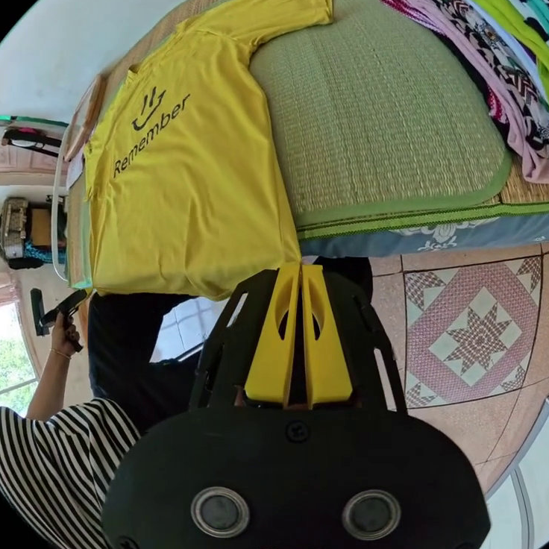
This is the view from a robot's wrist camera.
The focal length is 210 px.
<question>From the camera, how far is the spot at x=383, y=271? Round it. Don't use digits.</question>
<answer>seventy-five centimetres</answer>
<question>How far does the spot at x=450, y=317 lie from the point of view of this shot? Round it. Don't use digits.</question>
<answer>sixty-four centimetres</answer>
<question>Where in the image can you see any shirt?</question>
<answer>x=183, y=197</answer>
